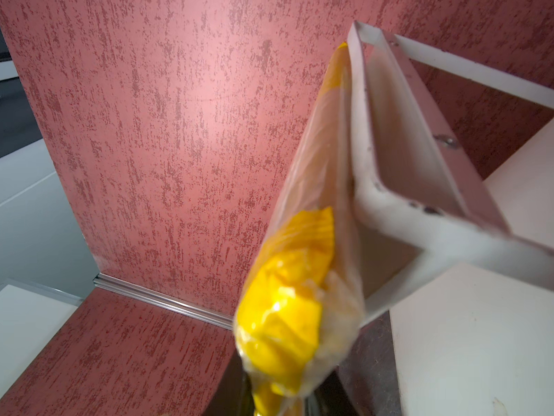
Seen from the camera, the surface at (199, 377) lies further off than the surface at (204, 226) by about 0.149 m.
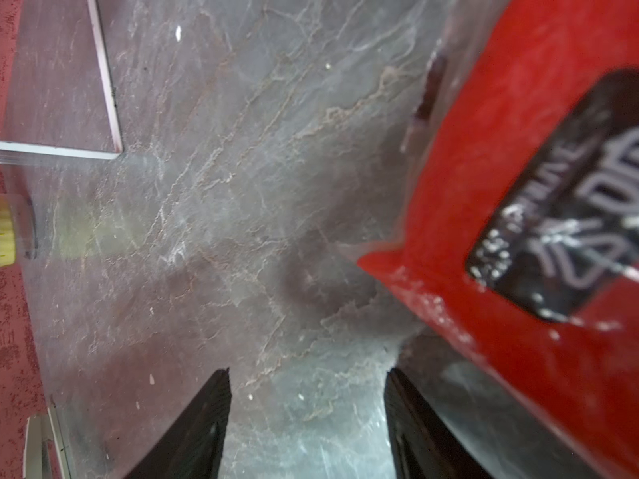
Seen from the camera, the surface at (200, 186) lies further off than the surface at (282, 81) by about 0.040 m.
